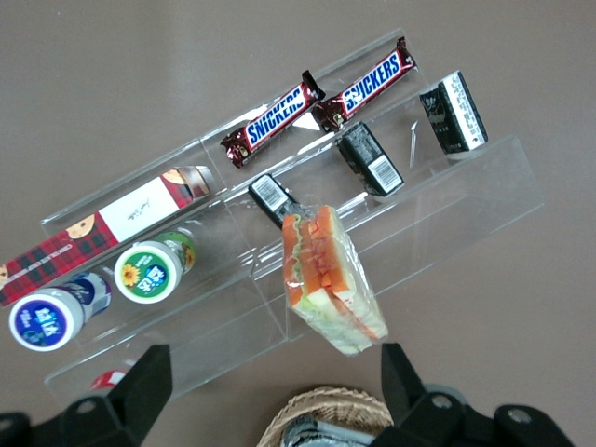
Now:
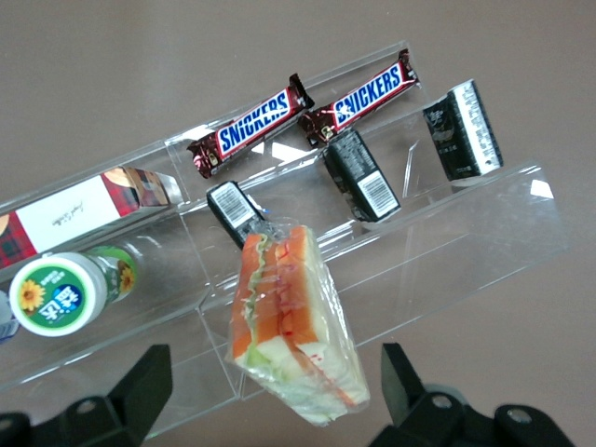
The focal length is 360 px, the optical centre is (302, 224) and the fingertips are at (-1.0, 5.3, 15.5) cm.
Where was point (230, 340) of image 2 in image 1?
[285, 294]
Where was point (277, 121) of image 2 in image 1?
[294, 114]
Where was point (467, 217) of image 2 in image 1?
[458, 186]
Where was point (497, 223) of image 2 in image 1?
[484, 189]
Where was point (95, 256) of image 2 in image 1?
[165, 241]
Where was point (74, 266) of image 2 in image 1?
[157, 251]
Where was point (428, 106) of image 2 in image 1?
[424, 92]
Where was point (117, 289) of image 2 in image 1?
[185, 265]
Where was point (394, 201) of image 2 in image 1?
[398, 178]
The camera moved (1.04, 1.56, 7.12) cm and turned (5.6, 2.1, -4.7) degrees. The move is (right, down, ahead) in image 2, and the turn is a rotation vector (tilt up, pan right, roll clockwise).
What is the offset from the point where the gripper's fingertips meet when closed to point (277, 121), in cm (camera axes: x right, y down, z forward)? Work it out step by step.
Same point in image 1: (294, 114)
Lens distortion: small
Corrected for the turn = (294, 114) rotated by (-5.6, -2.1, 4.7) degrees = (289, 151)
Disparity in y = 151 - 121 = 30 px
Pixels from centre = 151 - 224 = -73 px
Depth = (focal length × move down - pixels from centre × move ahead) / disparity = (360 × 1.56 - (-73) × 7.12) / 30 = (561.6 - (-519.76)) / 30 = 1081.36 / 30 = 36.0 cm
Right of the camera = (x - centre x) × depth / focal length = (277 - 302) × 36.0 / 360 = -2.5 cm
Down from the camera = (y - centre y) × depth / focal length = (121 - 224) × 36.0 / 360 = -10.3 cm
Offset = (right, down, depth) - fingertips = (-2.5, -10.3, 36.0) - (-1.0, 5.3, 15.5) = (-1.5, -15.6, 20.5) cm
If I closed now, would that point be between the fingertips? no
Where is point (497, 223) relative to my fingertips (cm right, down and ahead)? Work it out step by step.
Same point in image 1: (484, 189)
Lens distortion: small
Corrected for the turn = (484, 189) rotated by (-5.6, -2.1, 4.7) degrees = (468, 239)
Disparity in x = 468 - 497 = -29 px
Pixels from centre = 468 - 302 = 166 px
Depth = (focal length × move right - pixels from centre × move ahead) / disparity = (360 × 1.04 - 166 × 7.12) / (-29) = (374.4 - 1181.92) / (-29) = -807.52 / (-29) = 27.8 cm
Right of the camera = (x - centre x) × depth / focal length = (497 - 302) × 27.8 / 360 = 15.1 cm
Down from the camera = (y - centre y) × depth / focal length = (223 - 224) × 27.8 / 360 = -0.1 cm
Offset = (right, down, depth) - fingertips = (15.1, -0.1, 27.8) - (-1.0, 5.3, 15.5) = (16.1, -5.4, 12.3) cm
If I closed now, would that point be between the fingertips? no
